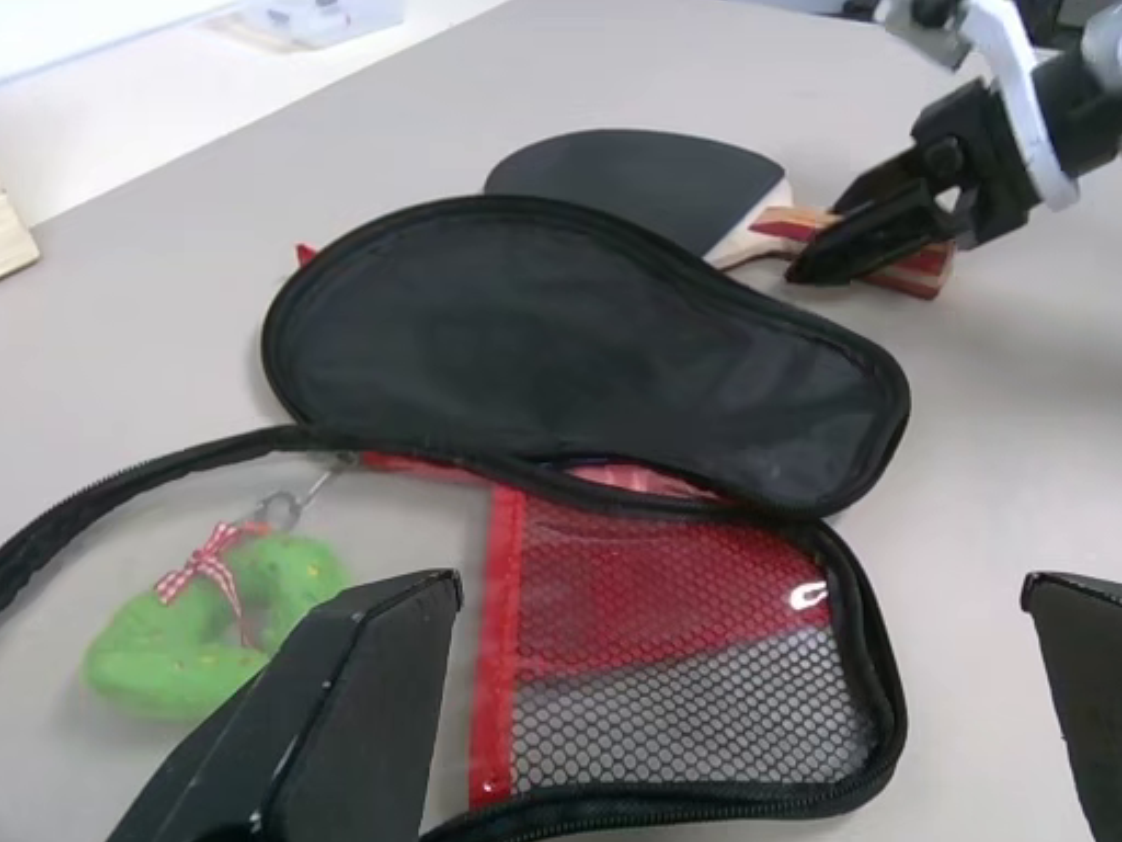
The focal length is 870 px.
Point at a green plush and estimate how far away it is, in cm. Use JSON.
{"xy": [161, 663], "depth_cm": 24.3}
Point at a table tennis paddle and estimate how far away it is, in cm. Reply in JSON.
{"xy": [715, 198], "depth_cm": 44.8}
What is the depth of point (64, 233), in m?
0.44
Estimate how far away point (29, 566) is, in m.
0.27
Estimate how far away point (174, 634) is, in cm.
25.0
